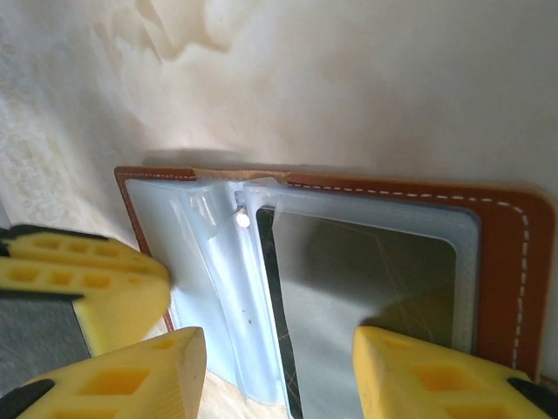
Find out if the point at [238, 293] is farther than 10 centimetres from the camera
Answer in JSON. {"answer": true}
Which is nearer to us in this shot, the point at [486, 292] or the point at [283, 311]? Answer in JSON. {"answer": "point at [486, 292]"}
How far does the point at [240, 66] lie from the point of view of this shot? Answer in centimeters. Answer in JSON. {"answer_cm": 9.2}
Next, the distance between the point at [486, 292] and the dark rectangular credit card at [366, 279]. Answer in centimeters. Answer in JSON. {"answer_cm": 2.6}
How far from the camera would you say the dark rectangular credit card at [366, 279] is? Answer in centimeters. Answer in JSON. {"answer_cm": 8.5}
What distance is the point at [193, 251] from the camera at? Answer in centimeters. Answer in JSON. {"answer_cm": 13.4}
How far does the point at [527, 254] lie from the point of view of this shot? Answer in centimeters. Answer in JSON. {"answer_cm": 6.2}
